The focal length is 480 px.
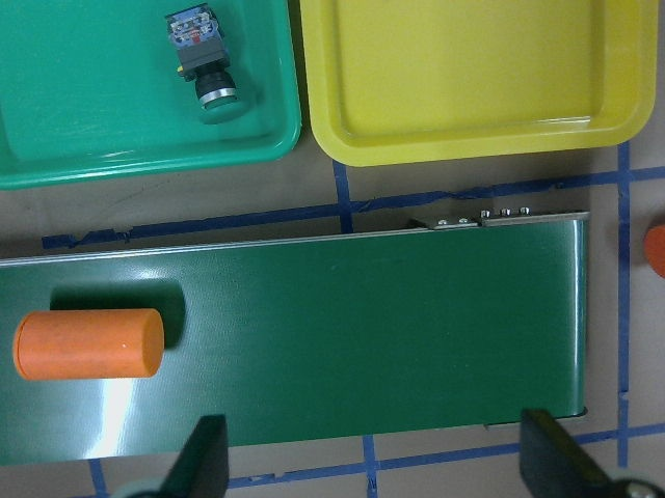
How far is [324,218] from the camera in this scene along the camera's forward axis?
1.312ft

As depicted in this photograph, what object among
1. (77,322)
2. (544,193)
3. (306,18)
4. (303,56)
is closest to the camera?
(77,322)

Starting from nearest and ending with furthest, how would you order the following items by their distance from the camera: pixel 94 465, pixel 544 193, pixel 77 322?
1. pixel 77 322
2. pixel 544 193
3. pixel 94 465

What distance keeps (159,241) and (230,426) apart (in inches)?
6.25

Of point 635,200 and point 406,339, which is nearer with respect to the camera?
point 406,339

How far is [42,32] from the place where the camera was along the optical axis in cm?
36.3

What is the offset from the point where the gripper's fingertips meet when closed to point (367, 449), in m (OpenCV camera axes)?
(0.018, 0.127, 0.283)

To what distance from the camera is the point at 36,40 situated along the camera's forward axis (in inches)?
14.32

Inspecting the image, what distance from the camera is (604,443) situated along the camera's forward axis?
452 mm

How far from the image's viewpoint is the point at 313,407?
356 mm

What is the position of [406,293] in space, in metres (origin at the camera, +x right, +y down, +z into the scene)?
(0.051, 0.031, 0.343)

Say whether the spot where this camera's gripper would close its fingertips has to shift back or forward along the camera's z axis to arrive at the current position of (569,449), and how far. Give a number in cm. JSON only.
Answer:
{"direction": "back", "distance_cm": 4.2}

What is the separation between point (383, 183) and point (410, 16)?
129mm

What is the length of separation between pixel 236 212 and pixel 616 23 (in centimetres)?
33.2

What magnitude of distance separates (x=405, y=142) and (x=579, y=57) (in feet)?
0.52

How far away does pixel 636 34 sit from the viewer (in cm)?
35.8

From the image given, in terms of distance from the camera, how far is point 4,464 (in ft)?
1.15

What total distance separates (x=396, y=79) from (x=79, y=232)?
284mm

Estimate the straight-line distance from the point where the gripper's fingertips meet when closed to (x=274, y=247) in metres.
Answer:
0.19

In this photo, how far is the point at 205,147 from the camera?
37.4 centimetres

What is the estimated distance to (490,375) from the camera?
35.6 cm

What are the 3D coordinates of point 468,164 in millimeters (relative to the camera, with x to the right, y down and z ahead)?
(110, -70, 397)

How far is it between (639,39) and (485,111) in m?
0.12

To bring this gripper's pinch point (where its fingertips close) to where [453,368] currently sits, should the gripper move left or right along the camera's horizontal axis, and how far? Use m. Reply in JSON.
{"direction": "right", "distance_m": 0.075}

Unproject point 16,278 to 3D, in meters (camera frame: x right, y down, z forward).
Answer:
(-0.220, 0.020, 0.333)

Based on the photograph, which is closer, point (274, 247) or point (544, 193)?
point (274, 247)

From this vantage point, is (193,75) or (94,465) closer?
(193,75)
